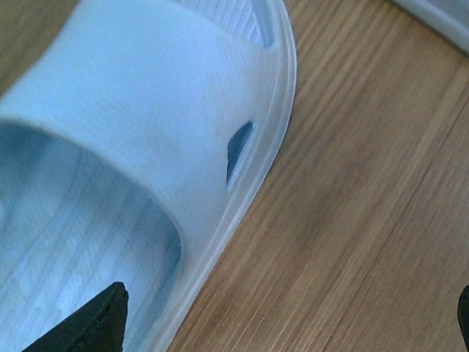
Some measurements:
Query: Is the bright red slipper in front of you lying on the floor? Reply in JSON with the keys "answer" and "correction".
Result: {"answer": "There is a slipper on the floor, but it isn't red.", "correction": "The slipper is pale blue."}
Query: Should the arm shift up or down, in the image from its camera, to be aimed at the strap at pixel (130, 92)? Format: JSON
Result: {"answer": "up"}
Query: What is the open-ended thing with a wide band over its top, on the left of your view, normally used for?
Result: It is a slipper, normally worn on a foot for walking around.
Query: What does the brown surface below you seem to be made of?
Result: It seems to be made of wood, or a material with a wood-grain look.
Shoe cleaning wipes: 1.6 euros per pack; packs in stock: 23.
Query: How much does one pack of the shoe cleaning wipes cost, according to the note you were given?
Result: 1.6 euros
